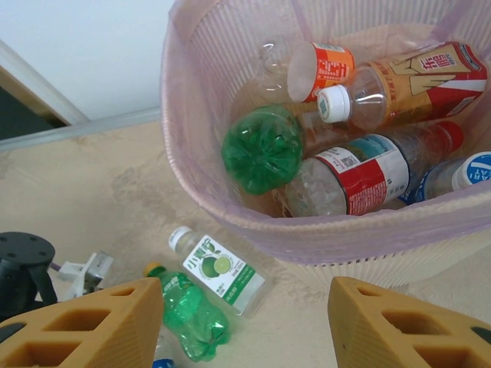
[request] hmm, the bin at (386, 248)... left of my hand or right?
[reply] right
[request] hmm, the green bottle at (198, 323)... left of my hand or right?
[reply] left
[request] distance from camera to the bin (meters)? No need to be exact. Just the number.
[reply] 0.15
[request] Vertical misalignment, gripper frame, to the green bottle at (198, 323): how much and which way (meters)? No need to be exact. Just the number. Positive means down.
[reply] +0.24
